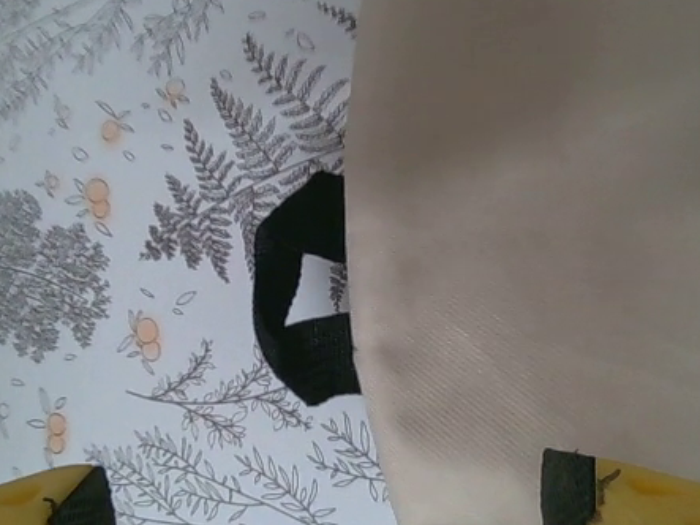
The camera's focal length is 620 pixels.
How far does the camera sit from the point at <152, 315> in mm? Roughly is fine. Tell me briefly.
Estimated at 229 mm.
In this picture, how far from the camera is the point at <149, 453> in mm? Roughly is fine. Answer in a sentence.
I'd say 229 mm.
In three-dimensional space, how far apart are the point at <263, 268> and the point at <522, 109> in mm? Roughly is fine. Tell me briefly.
About 77 mm, straight-line.
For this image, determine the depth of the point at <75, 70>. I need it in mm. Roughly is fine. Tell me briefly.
Close to 245 mm.
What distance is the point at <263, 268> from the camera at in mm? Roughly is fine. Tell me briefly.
167 mm from the camera.
